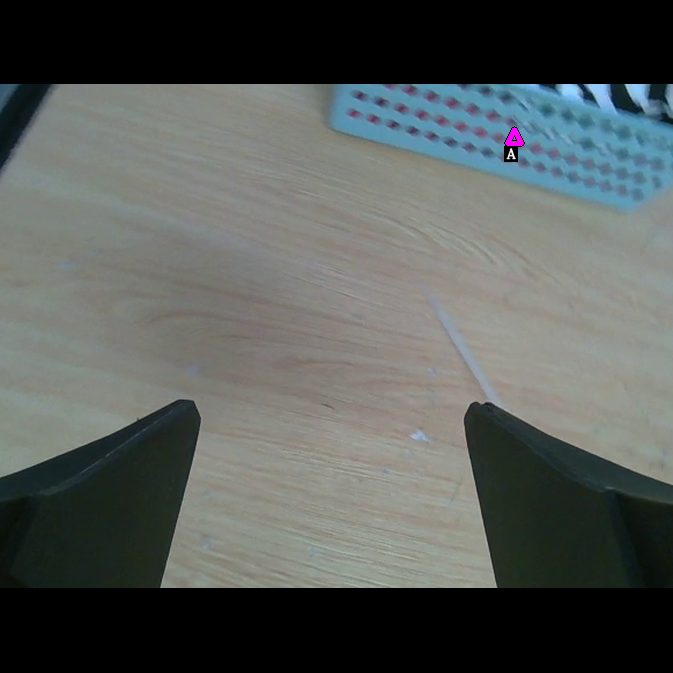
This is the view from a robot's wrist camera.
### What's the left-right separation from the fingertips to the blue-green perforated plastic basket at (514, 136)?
14cm right

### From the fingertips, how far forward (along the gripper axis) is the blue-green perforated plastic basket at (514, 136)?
24cm

